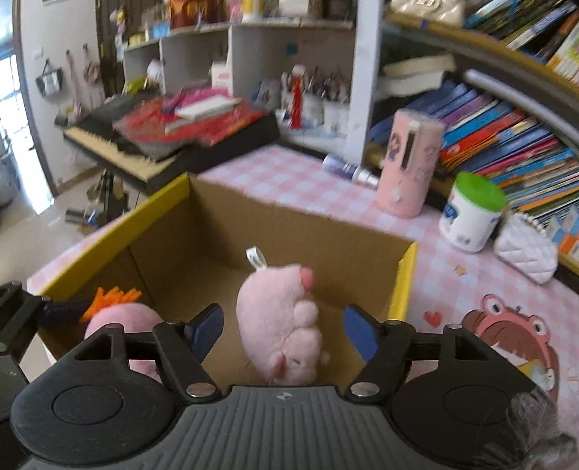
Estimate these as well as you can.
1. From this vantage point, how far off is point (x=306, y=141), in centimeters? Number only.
66.0
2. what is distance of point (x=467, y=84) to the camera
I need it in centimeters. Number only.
38.9
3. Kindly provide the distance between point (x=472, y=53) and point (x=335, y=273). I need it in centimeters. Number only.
49.7
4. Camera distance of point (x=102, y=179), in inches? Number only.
44.0
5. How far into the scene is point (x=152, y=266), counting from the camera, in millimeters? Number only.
265
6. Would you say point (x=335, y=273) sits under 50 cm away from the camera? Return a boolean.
true
